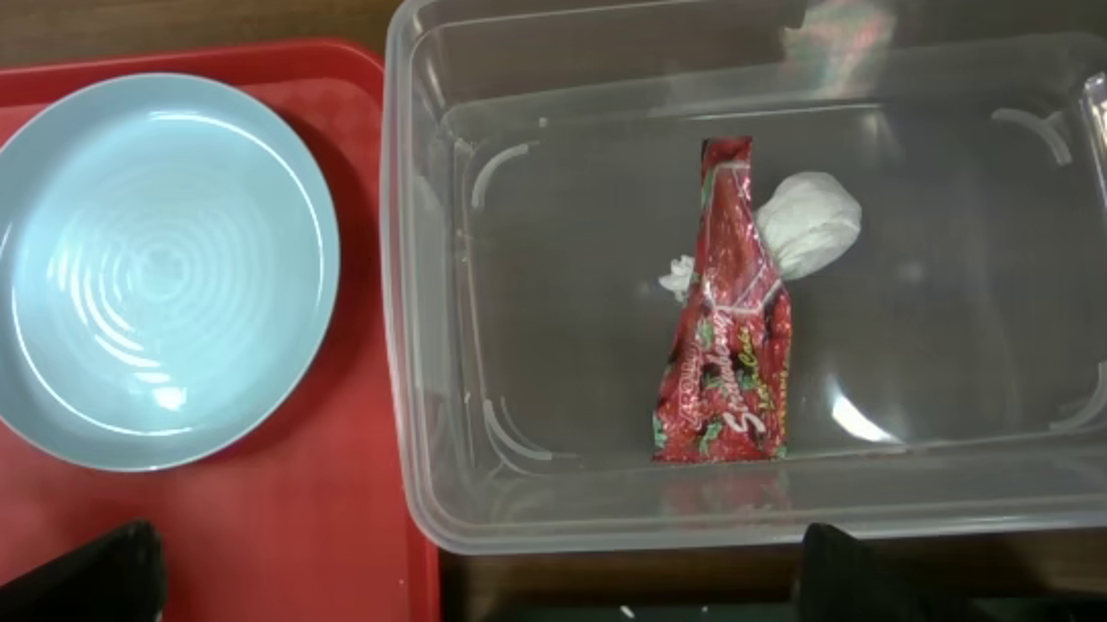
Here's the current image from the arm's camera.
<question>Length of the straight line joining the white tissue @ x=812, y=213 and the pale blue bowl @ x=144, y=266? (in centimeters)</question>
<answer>Approx. 30.2 cm</answer>
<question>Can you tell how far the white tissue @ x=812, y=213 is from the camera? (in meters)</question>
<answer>Approx. 0.268 m</answer>
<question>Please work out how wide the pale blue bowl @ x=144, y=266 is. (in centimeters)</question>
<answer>Approx. 18.4 cm</answer>
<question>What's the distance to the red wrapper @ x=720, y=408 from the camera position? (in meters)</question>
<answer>Approx. 0.271 m</answer>
